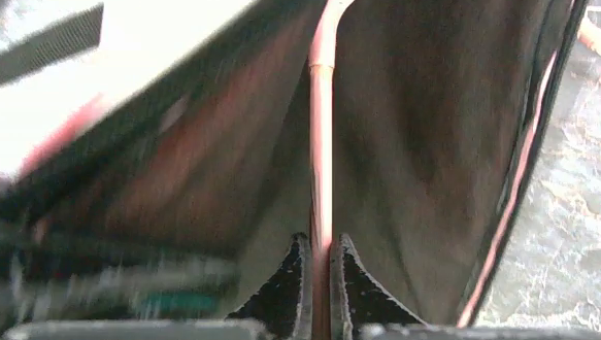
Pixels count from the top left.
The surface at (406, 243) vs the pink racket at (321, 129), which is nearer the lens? The pink racket at (321, 129), by the look of it.
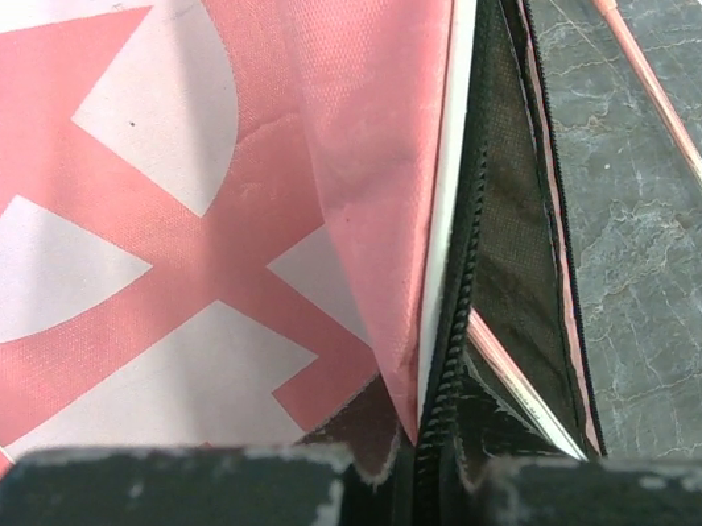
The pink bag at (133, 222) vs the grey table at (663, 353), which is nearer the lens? The pink bag, by the look of it.
